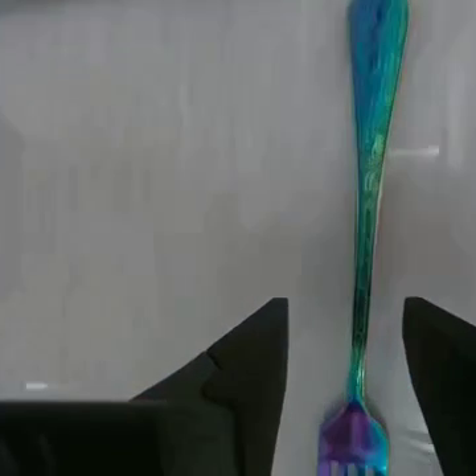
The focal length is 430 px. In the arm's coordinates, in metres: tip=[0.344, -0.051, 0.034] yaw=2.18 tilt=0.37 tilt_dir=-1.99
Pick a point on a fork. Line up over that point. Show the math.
Fork: at (352, 435)
Spot straight below the gripper: (355, 291)
Error right in the picture ≈ 0.000 m
Error up in the picture ≈ -0.050 m
Picture right, in the arm's axes = (cos(yaw), sin(yaw)) = (cos(2.18), sin(2.18)) = (-0.572, 0.820)
Picture up, in the arm's axes = (-sin(yaw), cos(yaw)) = (-0.820, -0.572)
Move = error right × picture right + error up × picture up = 0.000 × (-0.572, 0.820) + (-0.050) × (-0.820, -0.572) = (0.041, 0.029) m
New position = tip + move = (0.344, -0.051) + (0.041, 0.029) = (0.385, -0.022) m
Distance to move = √(0.041² + 0.029²) = 0.050 m
Lined up to begin with (within 0.02 m)? 0.050 ≥ 0.02, so no
